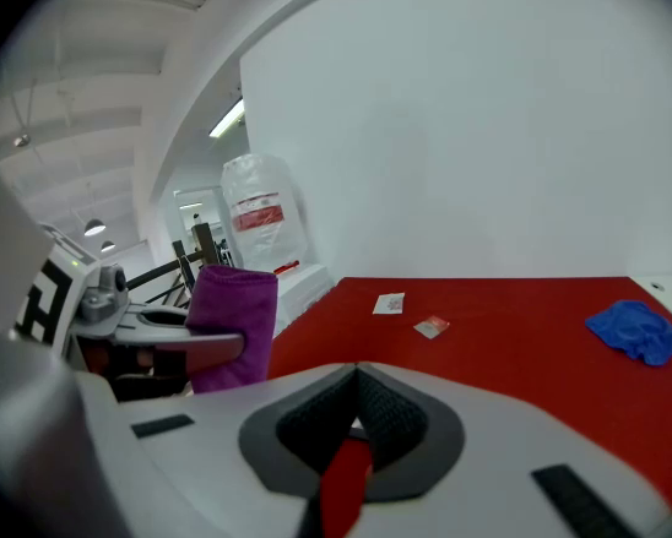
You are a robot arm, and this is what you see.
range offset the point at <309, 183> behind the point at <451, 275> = 17cm
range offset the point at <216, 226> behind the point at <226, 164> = 399cm
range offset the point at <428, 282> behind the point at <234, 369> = 46cm
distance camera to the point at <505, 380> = 21cm
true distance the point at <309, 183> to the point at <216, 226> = 500cm
